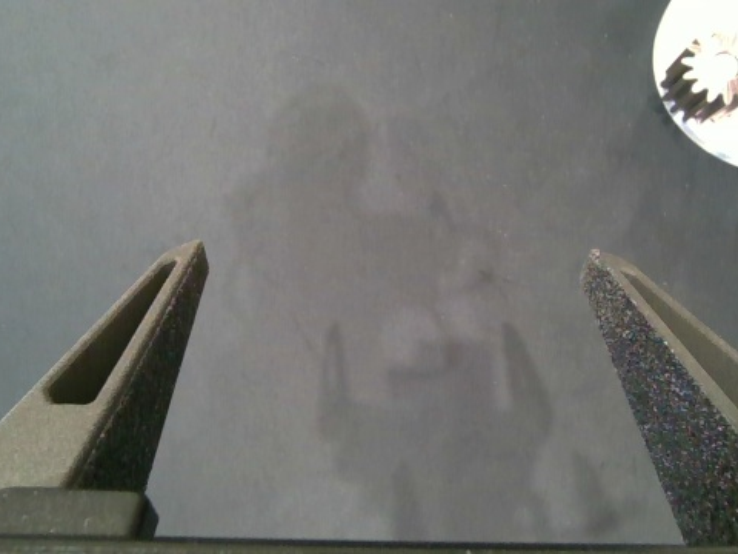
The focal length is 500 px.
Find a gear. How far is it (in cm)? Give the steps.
Position in the image: (717, 76)
Edges: (694, 41), (737, 105)
Apparent size = √((737 - 694)² + (105 - 41)²) = 77 px
True size ≈ 3.9 cm
Depth = focal length · true size / apparent size = 500 · 3.9 / 77 = 25.3 cm
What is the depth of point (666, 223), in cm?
28.0
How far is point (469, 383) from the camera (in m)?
0.287
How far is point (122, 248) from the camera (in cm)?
32.4
